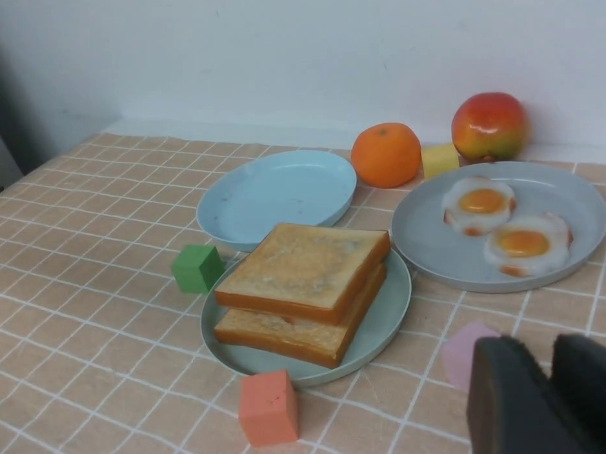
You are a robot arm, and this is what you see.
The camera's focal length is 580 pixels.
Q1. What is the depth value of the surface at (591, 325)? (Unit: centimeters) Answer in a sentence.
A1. From the lens, the surface at (591, 325) is about 43.6 centimetres away.

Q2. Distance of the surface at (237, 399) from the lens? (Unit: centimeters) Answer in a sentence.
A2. The surface at (237, 399) lies at roughly 45.4 centimetres from the camera.

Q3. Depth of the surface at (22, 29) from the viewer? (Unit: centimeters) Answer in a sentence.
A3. The surface at (22, 29) is at a depth of 101.0 centimetres.

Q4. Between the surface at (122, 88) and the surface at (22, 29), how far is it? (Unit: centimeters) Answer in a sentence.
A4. The real-world distance between the surface at (22, 29) and the surface at (122, 88) is approximately 21.7 centimetres.

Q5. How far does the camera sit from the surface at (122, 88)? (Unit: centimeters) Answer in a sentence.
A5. The distance between the lens and the surface at (122, 88) is 97.2 centimetres.

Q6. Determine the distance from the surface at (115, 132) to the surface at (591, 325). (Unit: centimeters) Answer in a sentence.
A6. The actual distance between the surface at (115, 132) and the surface at (591, 325) is close to 79.7 centimetres.

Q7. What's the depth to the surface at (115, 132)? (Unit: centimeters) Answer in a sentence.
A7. The distance from the camera to the surface at (115, 132) is 98.6 centimetres.

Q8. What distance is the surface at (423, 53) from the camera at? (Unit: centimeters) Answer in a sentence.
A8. The estimated depth of the surface at (423, 53) from the camera is 66.7 centimetres.

